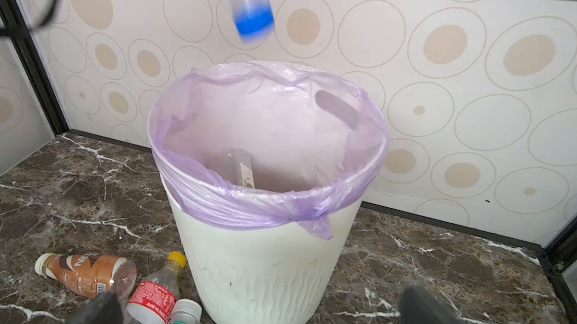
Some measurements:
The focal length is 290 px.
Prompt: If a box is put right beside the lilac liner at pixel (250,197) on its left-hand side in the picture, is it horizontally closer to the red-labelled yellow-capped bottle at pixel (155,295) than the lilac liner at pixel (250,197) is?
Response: Yes.

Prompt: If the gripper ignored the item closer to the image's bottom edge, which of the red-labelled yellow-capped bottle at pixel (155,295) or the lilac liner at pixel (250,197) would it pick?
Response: The lilac liner.

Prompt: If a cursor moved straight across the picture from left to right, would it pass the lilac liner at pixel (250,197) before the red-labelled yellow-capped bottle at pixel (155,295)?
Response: No.

